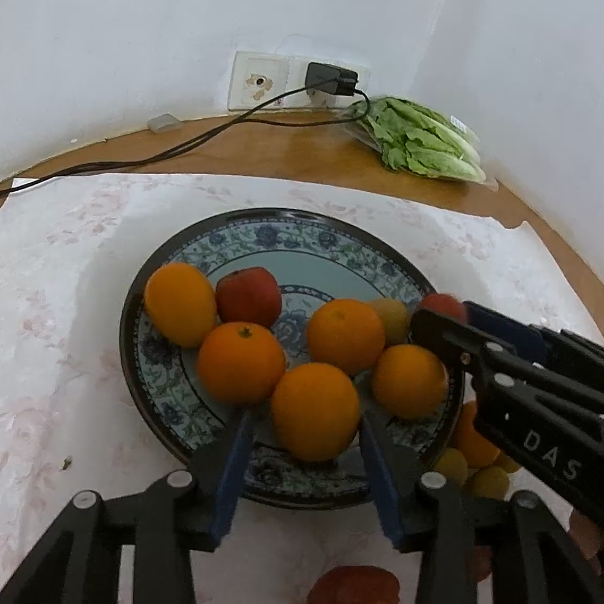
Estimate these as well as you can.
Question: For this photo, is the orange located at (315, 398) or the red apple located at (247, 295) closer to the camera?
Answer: The orange sits closer.

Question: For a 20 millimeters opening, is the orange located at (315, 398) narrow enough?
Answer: No

